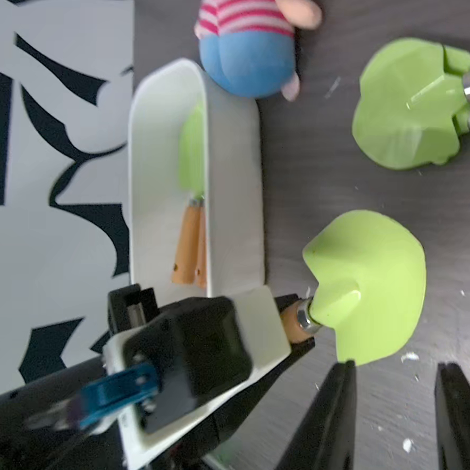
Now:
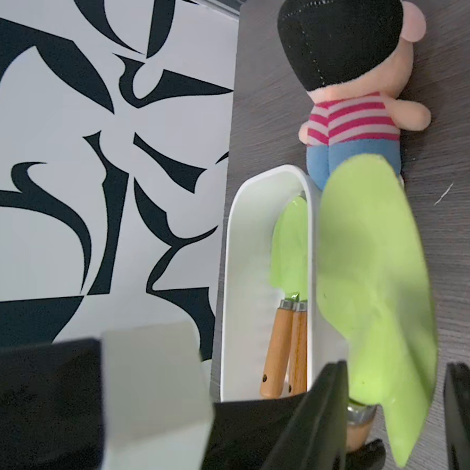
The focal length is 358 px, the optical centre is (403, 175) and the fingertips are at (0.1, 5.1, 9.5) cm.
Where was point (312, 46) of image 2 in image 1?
out of view
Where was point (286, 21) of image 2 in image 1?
out of view
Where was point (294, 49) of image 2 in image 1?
out of view
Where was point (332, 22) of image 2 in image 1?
out of view
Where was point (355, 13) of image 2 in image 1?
out of view
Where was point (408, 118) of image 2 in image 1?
[298, 13]
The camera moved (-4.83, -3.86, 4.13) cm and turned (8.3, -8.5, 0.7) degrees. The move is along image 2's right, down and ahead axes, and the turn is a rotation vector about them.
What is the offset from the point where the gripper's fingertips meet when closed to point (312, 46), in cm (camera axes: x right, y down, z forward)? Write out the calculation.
Match in image 1: out of view, so can't triangulate
Depth ≈ 27.6 cm
Right of the camera ≈ -7.0 cm
Down from the camera ≈ -9.3 cm
Offset = (right, down, depth) − fingertips = (-7.0, -9.3, 27.6) − (0.1, 5.1, 9.5) = (-7.1, -14.4, 18.1) cm
Between the fingers? no
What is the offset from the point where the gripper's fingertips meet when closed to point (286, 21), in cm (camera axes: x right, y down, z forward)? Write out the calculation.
Match in image 1: out of view, so can't triangulate
Depth ≈ 28.5 cm
Right of the camera ≈ -9.2 cm
Down from the camera ≈ -11.5 cm
Offset = (right, down, depth) − fingertips = (-9.2, -11.5, 28.5) − (0.1, 5.1, 9.5) = (-9.3, -16.6, 19.0) cm
Between the fingers? no
